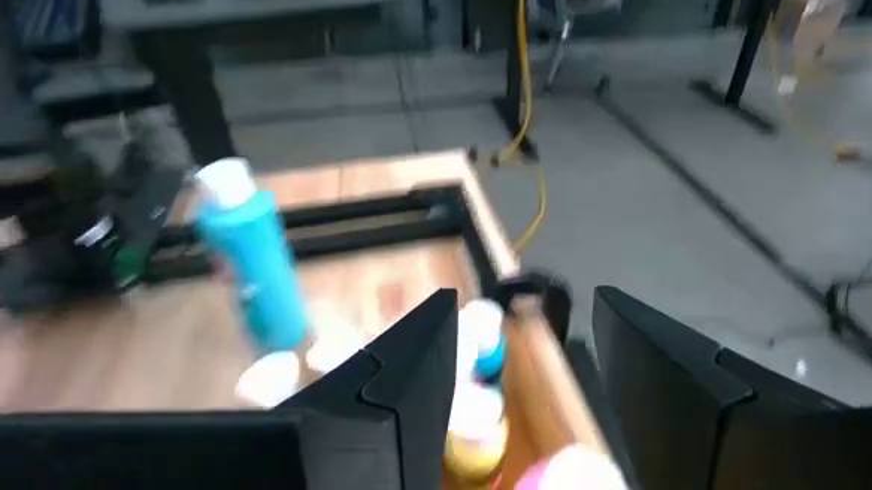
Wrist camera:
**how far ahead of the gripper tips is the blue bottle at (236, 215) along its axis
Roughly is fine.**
About 21 centimeters.

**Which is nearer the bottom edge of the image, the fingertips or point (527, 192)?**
The fingertips.

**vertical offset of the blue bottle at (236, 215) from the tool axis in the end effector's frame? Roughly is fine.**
Down: 6 centimeters.

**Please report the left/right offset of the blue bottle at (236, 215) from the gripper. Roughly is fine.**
Left: 18 centimeters.

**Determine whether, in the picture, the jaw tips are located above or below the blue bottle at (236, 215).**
Below.

